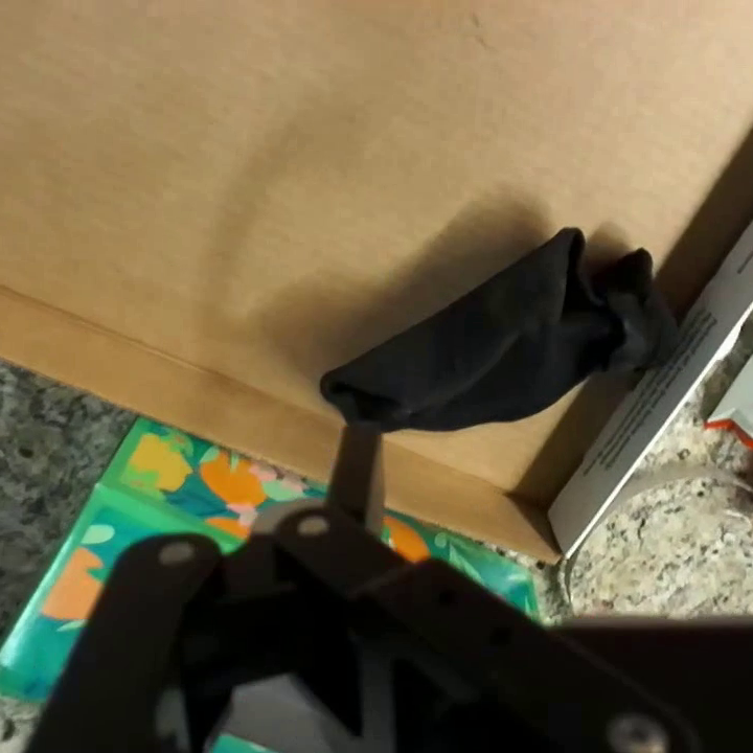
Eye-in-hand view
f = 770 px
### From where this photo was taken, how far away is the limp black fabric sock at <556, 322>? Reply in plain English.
Looking through the camera, the limp black fabric sock at <556, 322> is about 324 mm away.

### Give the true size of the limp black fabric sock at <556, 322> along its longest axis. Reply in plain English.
In the real world, the longest dimension of the limp black fabric sock at <556, 322> is about 147 mm.

